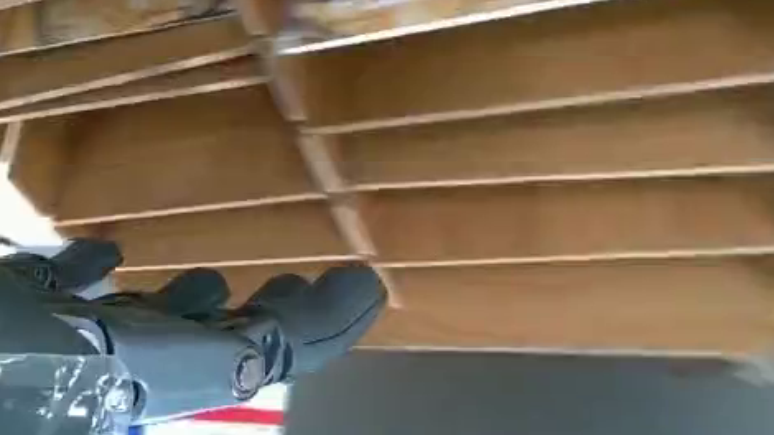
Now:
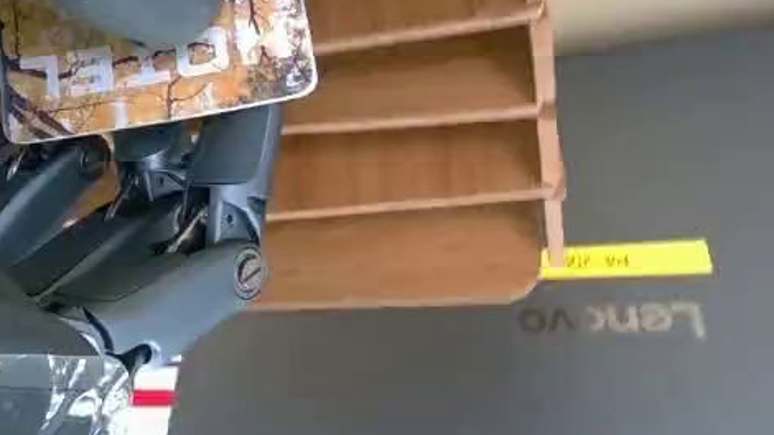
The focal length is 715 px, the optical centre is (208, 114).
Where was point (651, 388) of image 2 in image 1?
out of view
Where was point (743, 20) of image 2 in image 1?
out of view
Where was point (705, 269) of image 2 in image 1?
out of view
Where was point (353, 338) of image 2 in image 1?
[478, 374]
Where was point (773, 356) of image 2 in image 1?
out of view
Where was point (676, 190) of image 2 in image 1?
out of view
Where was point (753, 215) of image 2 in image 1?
out of view
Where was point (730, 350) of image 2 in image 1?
out of view
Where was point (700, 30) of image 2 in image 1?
out of view
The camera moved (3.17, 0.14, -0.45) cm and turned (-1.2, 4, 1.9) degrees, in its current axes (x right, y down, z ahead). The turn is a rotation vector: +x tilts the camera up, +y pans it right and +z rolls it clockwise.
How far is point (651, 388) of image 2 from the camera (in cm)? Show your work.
In image 1: out of view, so can't triangulate
Estimated depth ≈ 25.2 cm
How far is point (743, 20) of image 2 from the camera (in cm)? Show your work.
In image 1: out of view, so can't triangulate
Estimated depth ≈ 31.9 cm
